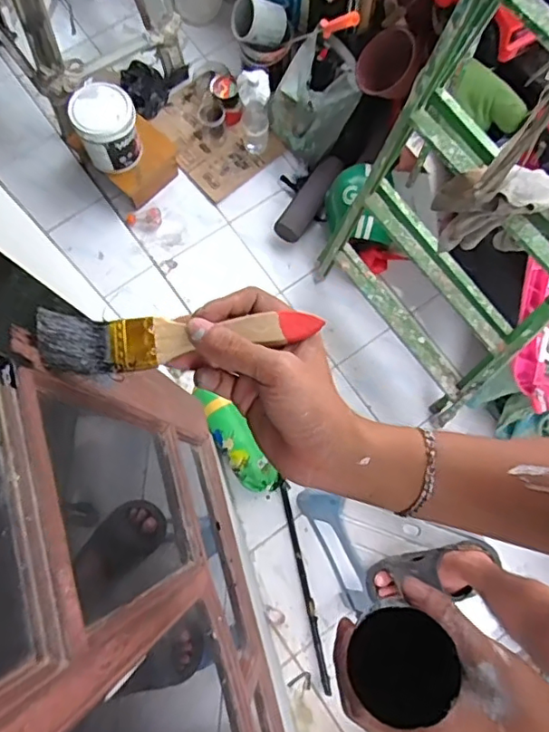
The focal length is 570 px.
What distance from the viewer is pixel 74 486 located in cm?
176.0

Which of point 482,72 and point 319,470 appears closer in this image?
point 319,470

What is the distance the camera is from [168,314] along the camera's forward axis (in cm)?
183.5

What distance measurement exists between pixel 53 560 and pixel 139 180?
174.8 cm

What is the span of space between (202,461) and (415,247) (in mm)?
835

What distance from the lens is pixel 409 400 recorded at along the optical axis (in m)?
1.702

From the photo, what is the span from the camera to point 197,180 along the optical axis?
1932 millimetres

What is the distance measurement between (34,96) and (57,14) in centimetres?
39.9

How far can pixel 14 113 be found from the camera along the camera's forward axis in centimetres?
198.1

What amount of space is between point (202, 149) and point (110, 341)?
1760mm

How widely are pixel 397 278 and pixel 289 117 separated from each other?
62.5cm

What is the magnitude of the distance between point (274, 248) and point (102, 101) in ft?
2.211

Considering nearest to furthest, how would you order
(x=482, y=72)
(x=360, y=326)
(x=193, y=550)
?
1. (x=193, y=550)
2. (x=482, y=72)
3. (x=360, y=326)

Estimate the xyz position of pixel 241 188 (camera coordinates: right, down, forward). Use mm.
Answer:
(-112, -600, 1942)

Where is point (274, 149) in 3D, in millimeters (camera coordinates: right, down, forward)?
(2, -731, 1931)

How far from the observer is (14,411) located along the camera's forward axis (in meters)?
0.280

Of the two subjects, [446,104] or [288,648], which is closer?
[446,104]

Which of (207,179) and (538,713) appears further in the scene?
(207,179)

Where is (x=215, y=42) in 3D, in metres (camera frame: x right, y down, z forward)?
(-0.220, -1.201, 2.125)

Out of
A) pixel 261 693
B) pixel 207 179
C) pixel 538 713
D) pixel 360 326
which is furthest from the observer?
pixel 207 179

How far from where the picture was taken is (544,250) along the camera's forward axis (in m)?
1.014

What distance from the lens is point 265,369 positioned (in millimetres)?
322

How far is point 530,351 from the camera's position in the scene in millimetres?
1433
